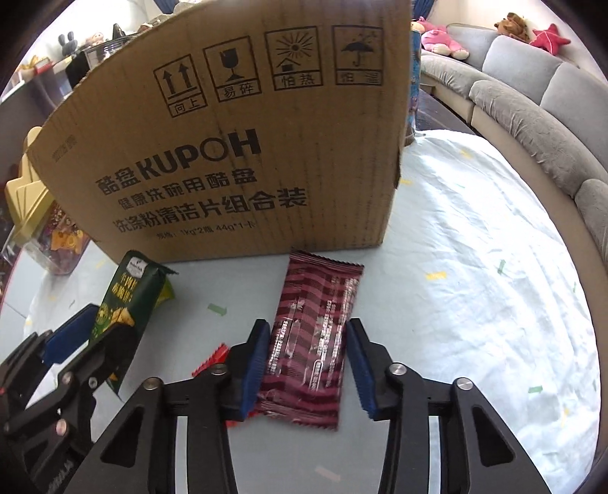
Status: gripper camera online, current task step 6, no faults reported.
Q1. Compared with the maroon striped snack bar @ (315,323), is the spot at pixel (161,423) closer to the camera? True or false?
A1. True.

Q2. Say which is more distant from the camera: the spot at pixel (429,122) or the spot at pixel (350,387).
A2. The spot at pixel (429,122).

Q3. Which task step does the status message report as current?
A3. Step 6

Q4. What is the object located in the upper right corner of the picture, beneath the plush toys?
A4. A grey sofa

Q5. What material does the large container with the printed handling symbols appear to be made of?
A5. It appears to be made of brown corrugated cardboard.

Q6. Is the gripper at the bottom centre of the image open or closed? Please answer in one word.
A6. Open

